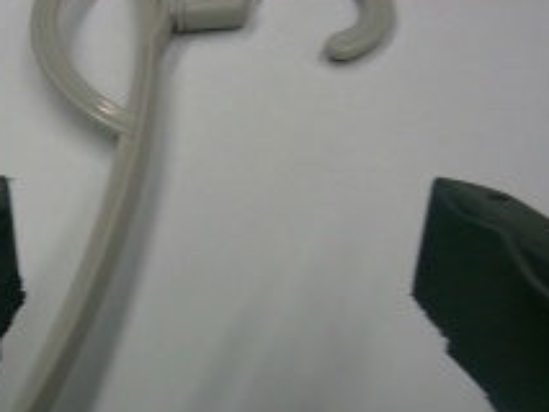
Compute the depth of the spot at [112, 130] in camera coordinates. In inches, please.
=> Somewhere near 7.4 inches.
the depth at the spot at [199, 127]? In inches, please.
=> Roughly 7.6 inches.
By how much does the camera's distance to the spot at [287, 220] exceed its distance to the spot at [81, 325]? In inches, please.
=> My estimate is 1.1 inches.
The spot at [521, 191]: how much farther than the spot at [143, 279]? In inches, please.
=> The spot at [521, 191] is farther by 1.0 inches.
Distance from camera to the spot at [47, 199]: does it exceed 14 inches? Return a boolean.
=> False
